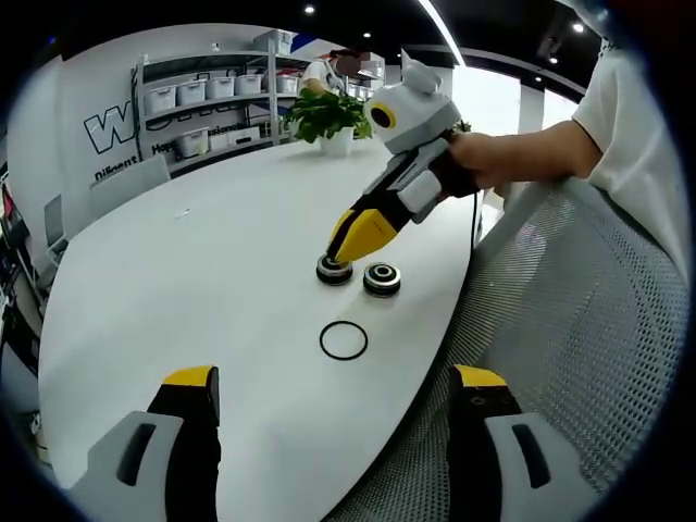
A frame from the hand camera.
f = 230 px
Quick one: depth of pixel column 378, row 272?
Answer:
Approx. 25.8 centimeters.
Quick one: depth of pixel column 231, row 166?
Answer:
Approx. 84.3 centimeters.
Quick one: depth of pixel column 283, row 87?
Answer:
Approx. 203.5 centimeters.
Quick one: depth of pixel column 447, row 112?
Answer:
Approx. 15.2 centimeters.
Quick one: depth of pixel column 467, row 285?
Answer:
Approx. 28.3 centimeters.
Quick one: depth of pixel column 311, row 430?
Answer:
Approx. 13.8 centimeters.
